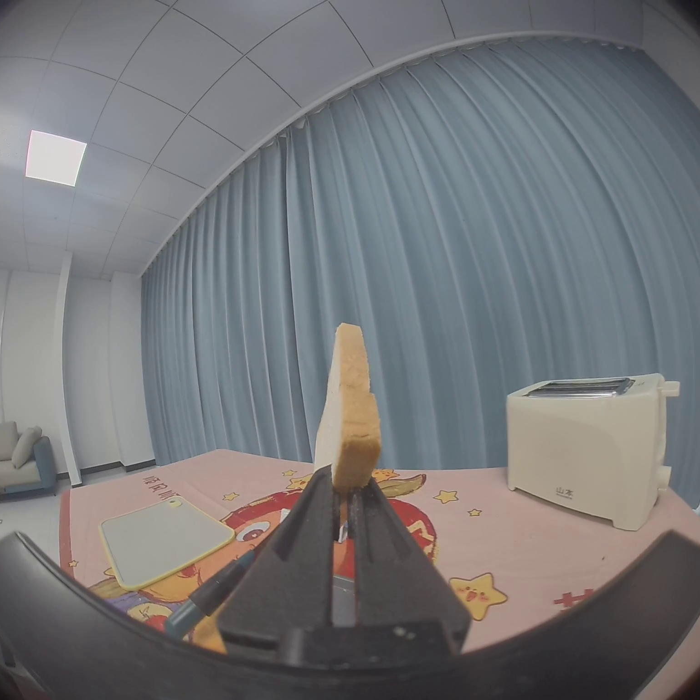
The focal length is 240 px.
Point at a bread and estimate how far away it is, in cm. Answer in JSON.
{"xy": [350, 418], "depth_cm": 7.4}
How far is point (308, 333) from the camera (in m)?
1.167
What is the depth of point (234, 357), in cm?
151.7
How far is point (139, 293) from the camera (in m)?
2.804
